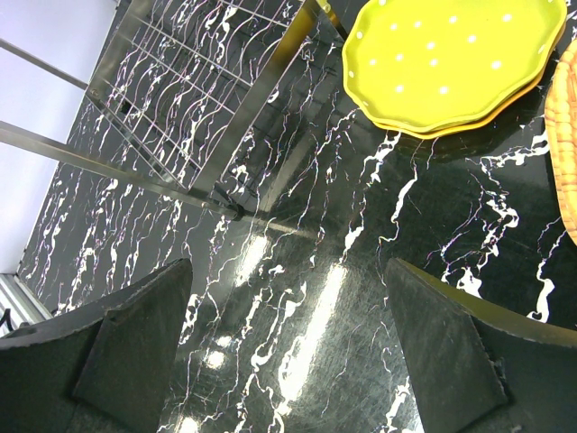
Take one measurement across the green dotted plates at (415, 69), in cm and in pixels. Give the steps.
Actual size ≈ 18.2 cm
Endpoints: (343, 69), (544, 69)
Apparent size = 544 − 343 = 201 px
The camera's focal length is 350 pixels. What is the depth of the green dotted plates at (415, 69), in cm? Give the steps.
Depth = focal length × actual size / apparent size = 350 × 18.2 / 201 = 31.7 cm
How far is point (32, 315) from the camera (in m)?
0.669
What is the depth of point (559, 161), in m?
0.274
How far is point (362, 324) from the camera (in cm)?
36.1
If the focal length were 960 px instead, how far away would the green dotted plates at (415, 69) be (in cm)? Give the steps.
Depth = focal length × actual size / apparent size = 960 × 18.2 / 201 = 86.9 cm
